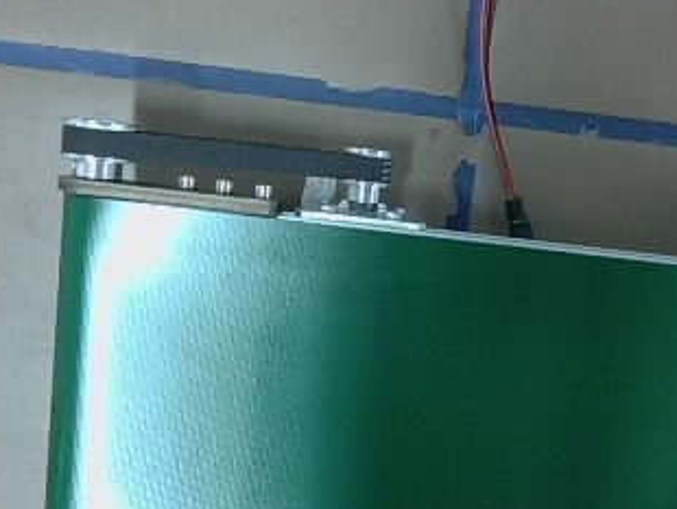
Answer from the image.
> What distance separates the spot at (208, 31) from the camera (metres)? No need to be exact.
0.44 metres
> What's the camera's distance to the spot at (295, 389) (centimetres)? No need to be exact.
38 centimetres
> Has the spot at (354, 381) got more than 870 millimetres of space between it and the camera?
No
